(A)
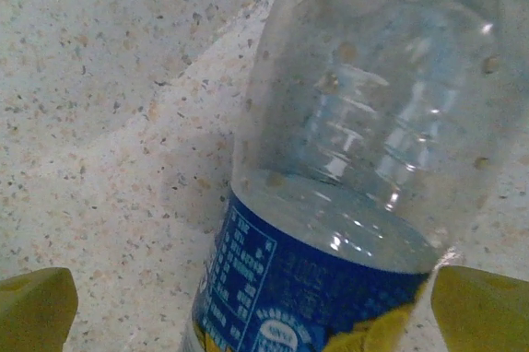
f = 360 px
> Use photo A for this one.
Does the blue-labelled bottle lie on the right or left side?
right
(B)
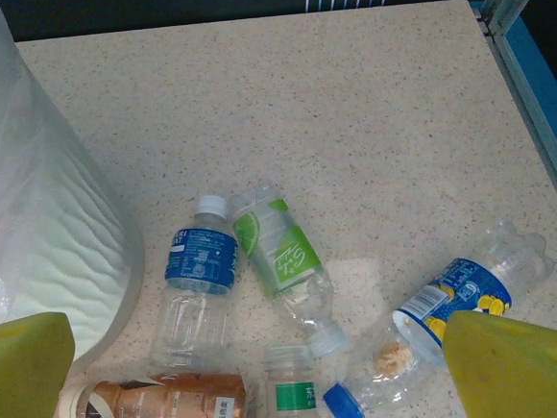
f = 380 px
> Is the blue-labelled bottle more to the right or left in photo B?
left
